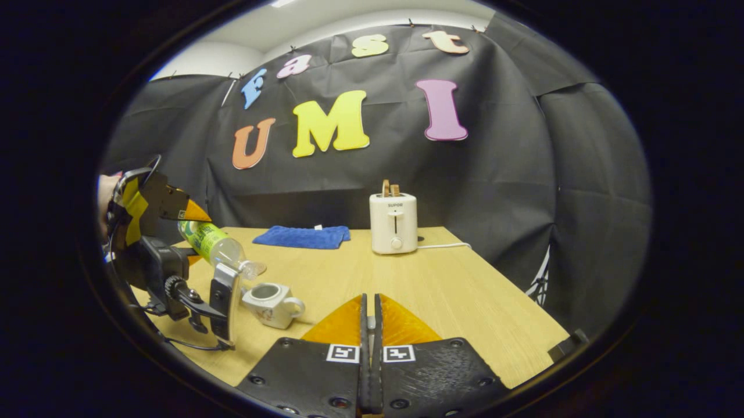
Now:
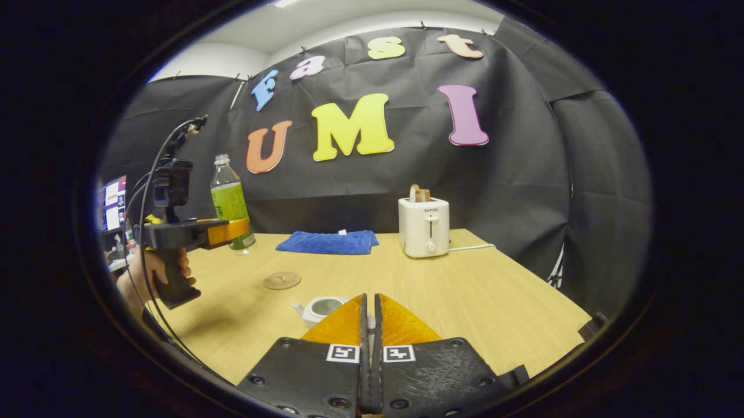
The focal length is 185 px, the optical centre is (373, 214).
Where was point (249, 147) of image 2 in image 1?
[235, 144]
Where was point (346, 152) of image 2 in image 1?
[323, 148]
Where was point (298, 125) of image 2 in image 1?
[281, 122]
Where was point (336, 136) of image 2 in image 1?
[314, 133]
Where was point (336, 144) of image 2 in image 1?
[314, 141]
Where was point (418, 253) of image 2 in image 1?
[383, 250]
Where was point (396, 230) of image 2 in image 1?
[369, 226]
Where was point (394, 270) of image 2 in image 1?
[355, 265]
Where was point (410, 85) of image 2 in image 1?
[389, 82]
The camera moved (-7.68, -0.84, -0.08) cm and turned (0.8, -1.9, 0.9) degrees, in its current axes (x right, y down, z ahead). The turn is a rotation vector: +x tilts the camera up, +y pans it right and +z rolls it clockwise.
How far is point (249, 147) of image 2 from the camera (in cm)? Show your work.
Same point in image 1: (235, 144)
Lens distortion: too large to triangulate
Depth ≈ 81.7 cm
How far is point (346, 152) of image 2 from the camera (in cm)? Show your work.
Same point in image 1: (323, 148)
Lens distortion: too large to triangulate
Depth ≈ 70.8 cm
